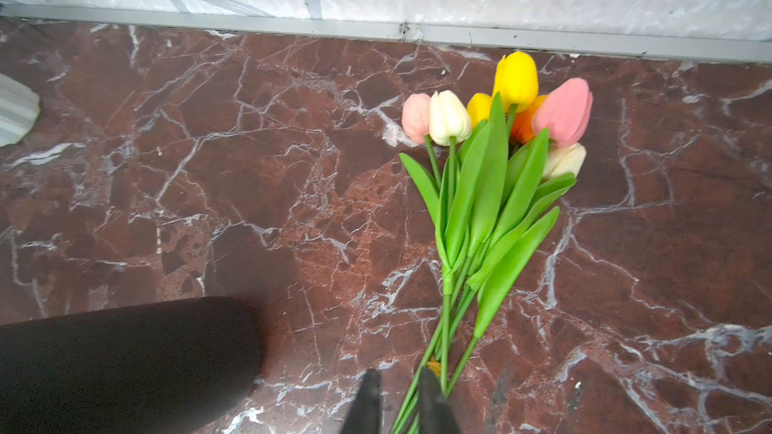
If tape were laid horizontally from the left edge of the picture, which would it reach using less tape, the black vase or the flower at (x=450, y=122)?
1) the black vase
2) the flower
1
If this photo were rotated 360 degrees, which side would the black vase be on, left or right?
1) right
2) left
2
Applying a synthetic depth-of-field filter focused right near the lens, which would lose more detail, the flower at (x=450, y=122) or the black vase?
1) the flower
2) the black vase
1
From the camera's perspective, if the gripper moves sideways to knock the flower at (x=450, y=122) aside, is the gripper side closest to the flower at (x=450, y=122) its left or right?
1) left
2) right
2
Using a heat-style depth colormap where near is light and far is dark, would the flower at (x=450, y=122) or the black vase be the darker patch? Pick the black vase or the flower at (x=450, y=122).
1) the flower
2) the black vase
1
